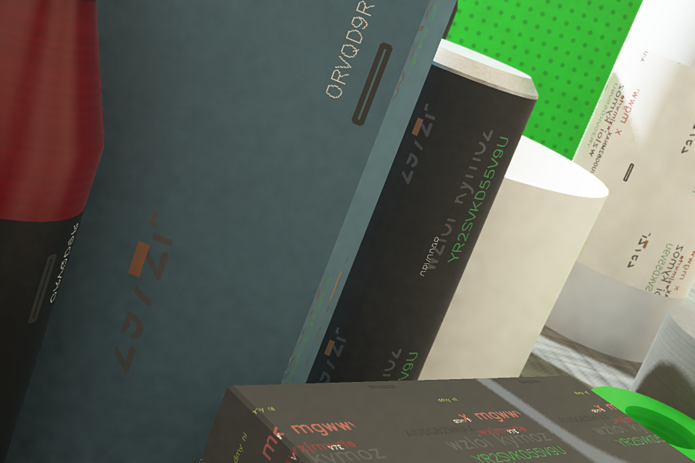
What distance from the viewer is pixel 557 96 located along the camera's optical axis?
276.7 centimetres

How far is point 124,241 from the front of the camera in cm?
23.3

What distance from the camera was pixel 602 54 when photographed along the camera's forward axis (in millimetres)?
2741

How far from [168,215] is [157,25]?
0.136 ft

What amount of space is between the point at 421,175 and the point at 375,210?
0.017 metres

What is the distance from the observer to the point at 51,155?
0.193m

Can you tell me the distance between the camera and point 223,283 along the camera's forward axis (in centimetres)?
23.1

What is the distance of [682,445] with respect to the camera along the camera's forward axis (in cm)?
42.7

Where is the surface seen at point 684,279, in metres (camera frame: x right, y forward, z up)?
(0.181, 0.554, -0.026)

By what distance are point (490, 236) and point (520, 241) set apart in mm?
14

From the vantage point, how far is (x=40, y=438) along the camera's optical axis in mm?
247

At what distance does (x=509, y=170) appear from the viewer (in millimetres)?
511

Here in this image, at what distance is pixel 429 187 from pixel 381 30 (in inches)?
3.41

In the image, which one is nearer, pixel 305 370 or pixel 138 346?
pixel 138 346

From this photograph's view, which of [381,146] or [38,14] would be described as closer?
[38,14]

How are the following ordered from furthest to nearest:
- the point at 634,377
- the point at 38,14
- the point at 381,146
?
the point at 634,377
the point at 381,146
the point at 38,14

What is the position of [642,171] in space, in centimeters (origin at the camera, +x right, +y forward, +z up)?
(15.2, 53.3, 3.1)

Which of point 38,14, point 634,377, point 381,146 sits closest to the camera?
point 38,14

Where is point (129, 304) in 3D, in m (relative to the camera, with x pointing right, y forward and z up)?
(-0.050, 0.236, -0.017)

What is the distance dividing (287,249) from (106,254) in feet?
0.139

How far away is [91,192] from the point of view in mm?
232

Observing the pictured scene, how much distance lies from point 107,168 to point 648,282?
0.382 meters
